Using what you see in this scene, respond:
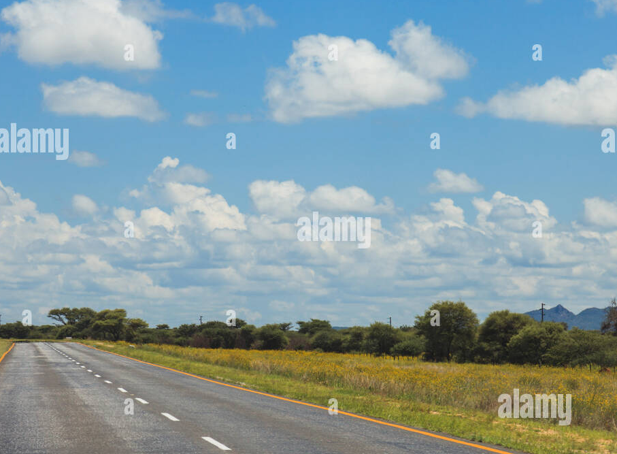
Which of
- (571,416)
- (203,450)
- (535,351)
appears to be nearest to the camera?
(203,450)

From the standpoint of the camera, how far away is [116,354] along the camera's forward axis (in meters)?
64.5

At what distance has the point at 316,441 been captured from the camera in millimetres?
13617

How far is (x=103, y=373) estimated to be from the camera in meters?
35.9

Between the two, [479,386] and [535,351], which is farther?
[535,351]

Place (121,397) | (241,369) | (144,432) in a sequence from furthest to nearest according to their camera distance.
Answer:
(241,369)
(121,397)
(144,432)

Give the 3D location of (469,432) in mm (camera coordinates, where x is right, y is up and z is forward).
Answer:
(3243, -4152, 15408)

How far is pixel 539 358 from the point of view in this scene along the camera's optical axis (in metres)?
65.3

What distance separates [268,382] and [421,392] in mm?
7928

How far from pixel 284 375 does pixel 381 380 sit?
32.8 ft

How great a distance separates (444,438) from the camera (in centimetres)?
1447

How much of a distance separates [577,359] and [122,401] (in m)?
43.8

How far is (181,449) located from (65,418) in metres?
5.80

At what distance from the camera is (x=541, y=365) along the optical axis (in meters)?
61.5

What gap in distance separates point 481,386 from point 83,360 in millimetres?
33225

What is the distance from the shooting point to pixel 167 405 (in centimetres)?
2049

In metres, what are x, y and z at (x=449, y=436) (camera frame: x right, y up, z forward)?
(2.75, -4.08, 14.85)

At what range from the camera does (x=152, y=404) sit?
20673 mm

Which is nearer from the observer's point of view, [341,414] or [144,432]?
[144,432]

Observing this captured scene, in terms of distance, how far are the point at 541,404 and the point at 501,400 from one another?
1.37 m

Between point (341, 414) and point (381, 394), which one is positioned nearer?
point (341, 414)

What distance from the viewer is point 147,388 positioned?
26878 mm

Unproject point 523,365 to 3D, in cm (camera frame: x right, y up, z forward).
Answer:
(1675, -1076, 5952)
